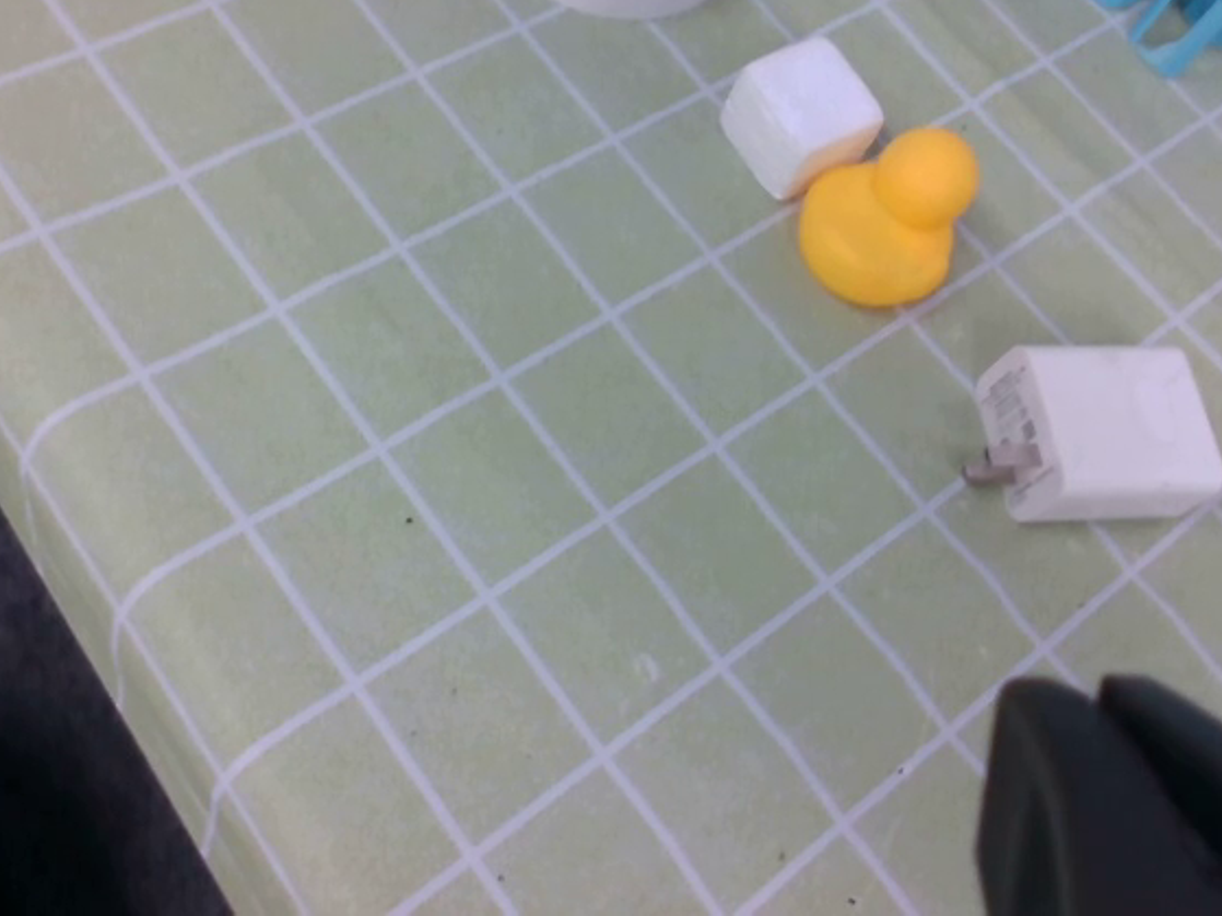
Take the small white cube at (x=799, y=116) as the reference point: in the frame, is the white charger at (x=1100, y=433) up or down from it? down
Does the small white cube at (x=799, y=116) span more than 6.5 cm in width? nope
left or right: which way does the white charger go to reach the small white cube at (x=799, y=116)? left
